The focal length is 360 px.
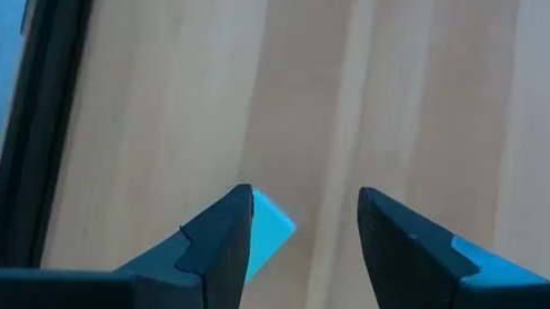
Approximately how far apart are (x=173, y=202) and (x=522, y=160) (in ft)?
0.64

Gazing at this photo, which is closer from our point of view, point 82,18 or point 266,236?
point 266,236

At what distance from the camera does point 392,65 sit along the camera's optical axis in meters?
0.20

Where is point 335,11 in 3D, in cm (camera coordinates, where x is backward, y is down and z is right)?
(-20.8, -8.4, 3.5)

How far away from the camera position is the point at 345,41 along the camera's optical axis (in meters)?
0.21

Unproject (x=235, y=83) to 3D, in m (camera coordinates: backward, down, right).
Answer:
(-0.208, -0.041, -0.023)

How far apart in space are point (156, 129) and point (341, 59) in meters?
0.12

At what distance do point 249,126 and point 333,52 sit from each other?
0.07 metres

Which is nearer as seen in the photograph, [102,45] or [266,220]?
[266,220]

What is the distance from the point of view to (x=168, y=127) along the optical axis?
0.21 meters

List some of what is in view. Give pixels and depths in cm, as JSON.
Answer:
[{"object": "loose mint-teal block", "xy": [270, 228], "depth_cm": 19.2}]

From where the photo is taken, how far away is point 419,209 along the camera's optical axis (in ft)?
0.65

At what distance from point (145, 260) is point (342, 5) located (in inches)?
7.49

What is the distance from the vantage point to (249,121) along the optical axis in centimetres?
20.6

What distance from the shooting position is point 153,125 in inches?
8.20

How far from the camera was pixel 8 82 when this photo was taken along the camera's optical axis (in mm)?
213

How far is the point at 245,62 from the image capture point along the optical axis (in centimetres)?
20.8
